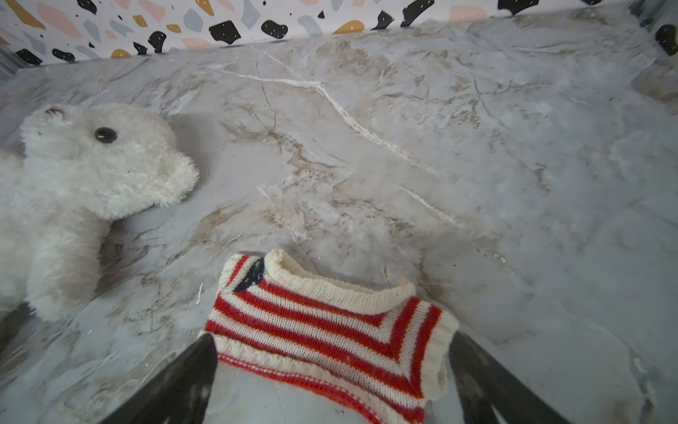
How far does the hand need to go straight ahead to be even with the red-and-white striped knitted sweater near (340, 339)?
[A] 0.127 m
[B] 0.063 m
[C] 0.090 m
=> B
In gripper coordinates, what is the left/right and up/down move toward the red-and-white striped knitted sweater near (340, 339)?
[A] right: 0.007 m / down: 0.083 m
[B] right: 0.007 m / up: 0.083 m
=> A
